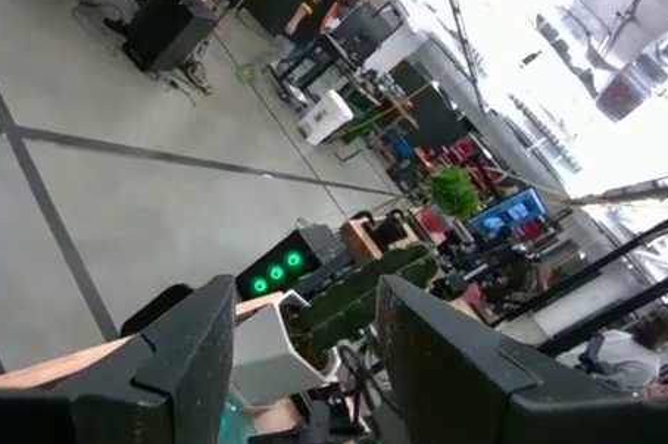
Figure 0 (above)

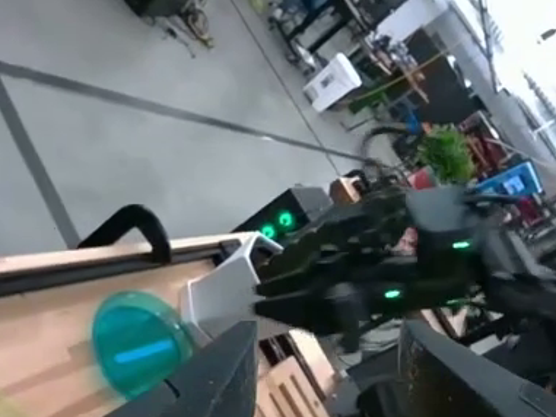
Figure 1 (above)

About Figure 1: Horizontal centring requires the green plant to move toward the left.
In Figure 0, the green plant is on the right.
